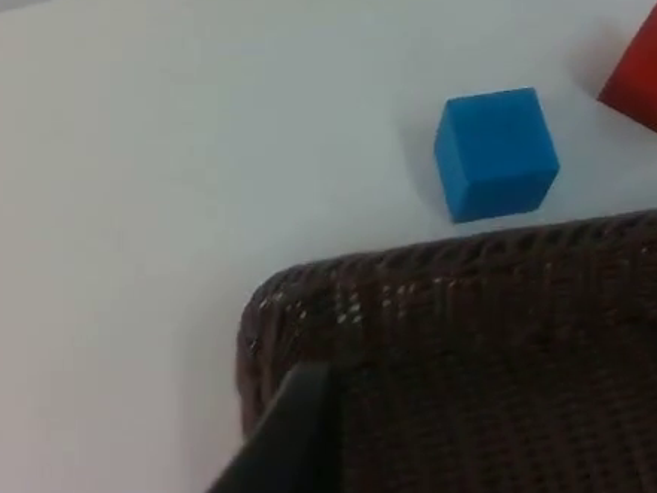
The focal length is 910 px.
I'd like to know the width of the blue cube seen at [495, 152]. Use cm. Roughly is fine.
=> 6 cm
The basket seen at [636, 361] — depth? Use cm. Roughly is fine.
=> 45 cm
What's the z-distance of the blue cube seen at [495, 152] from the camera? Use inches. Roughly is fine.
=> 18 in
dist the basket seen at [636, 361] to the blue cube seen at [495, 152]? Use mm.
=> 122 mm
